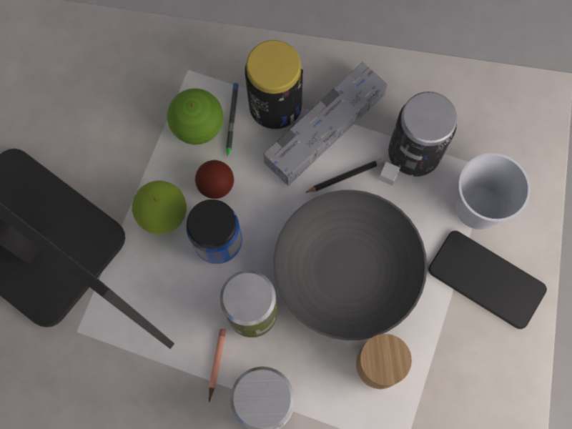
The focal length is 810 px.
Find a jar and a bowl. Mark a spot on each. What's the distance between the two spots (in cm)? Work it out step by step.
Jar: pixel (274, 84), depth ≈ 101.4 cm
Bowl: pixel (349, 264), depth ≈ 108.3 cm
Difference in the image plane ≈ 25.2 cm
Depth difference = 108.3 - 101.4 = 6.9 cm
Total distance = √(difference in the image plane² + depth difference²) = √(25.2² + 6.9²) = 26.1 cm
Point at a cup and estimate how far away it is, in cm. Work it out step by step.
Position in the image: (491, 191)
Opposite edges: (455, 203), (526, 174)
Apparent size = √((526 - 455)² + (203 - 174)²) = 77 px
Real size ≈ 9.5 cm
Depth = focal length · real size / apparent size = 810 · 9.5 / 77 = 99.9 cm
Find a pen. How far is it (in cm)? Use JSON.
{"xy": [217, 362], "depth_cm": 104.4}
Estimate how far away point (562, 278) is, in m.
1.768
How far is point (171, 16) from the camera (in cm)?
118.9
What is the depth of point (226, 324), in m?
1.066
